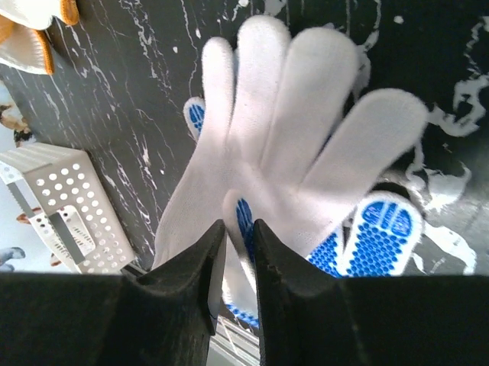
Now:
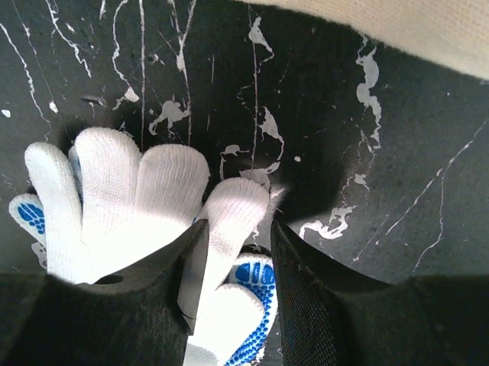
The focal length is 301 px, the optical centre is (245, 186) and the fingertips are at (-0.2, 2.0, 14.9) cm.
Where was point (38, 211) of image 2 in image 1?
[202, 113]
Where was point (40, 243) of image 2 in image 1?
[197, 147]
